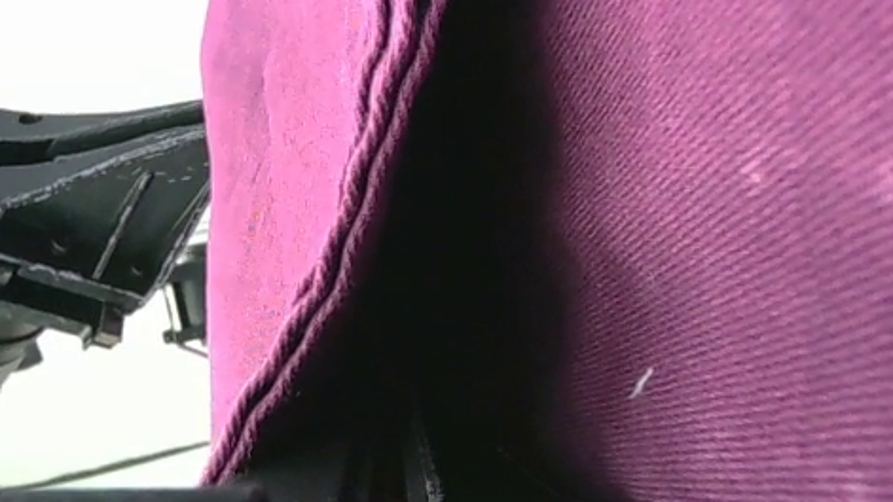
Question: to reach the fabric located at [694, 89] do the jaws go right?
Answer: Yes

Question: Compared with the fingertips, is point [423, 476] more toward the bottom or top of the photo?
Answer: Bottom

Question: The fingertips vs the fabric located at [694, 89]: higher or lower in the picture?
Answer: Lower

